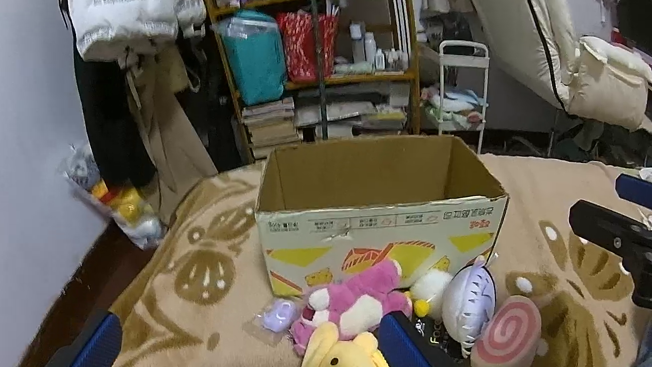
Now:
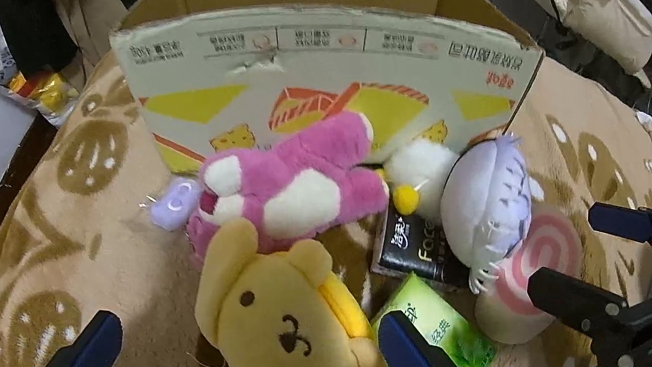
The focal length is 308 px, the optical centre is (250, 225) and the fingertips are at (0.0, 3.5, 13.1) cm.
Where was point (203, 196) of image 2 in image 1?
[305, 310]
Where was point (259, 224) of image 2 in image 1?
[338, 326]
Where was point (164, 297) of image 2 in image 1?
out of view
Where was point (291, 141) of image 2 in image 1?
[355, 278]
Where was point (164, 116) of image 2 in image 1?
[280, 261]
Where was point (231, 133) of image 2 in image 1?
[318, 272]
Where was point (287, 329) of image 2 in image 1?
out of view
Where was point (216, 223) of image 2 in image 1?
[314, 325]
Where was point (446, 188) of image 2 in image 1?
[444, 298]
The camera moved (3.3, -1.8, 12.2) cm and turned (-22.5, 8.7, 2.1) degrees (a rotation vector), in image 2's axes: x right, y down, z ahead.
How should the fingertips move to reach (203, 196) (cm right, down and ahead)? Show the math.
In image 1: (305, 310)
Lens distortion: too large to triangulate
Depth by eye ≈ 15.9 cm
Right of the camera = (x - centre x) × depth / focal length = (203 - 250) × 15.9 / 308 = -2.4 cm
Down from the camera = (y - centre y) × depth / focal length = (196 - 225) × 15.9 / 308 = -1.5 cm
Offset = (right, down, depth) - fingertips = (-2.4, -1.5, 15.9) - (0.0, 3.5, 13.1) = (-2.4, -5.0, 2.8) cm
Is that point where the fingertips would close? no
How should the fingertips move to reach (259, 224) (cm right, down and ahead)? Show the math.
In image 1: (338, 326)
Lens distortion: too large to triangulate
Depth by eye ≈ 15.5 cm
Right of the camera = (x - centre x) × depth / focal length = (259 - 250) × 15.5 / 308 = 0.5 cm
Down from the camera = (y - centre y) × depth / focal length = (224 - 225) × 15.5 / 308 = -0.1 cm
Offset = (right, down, depth) - fingertips = (0.5, -0.1, 15.5) - (0.0, 3.5, 13.1) = (0.5, -3.6, 2.4) cm
Is that point where the fingertips would close? no
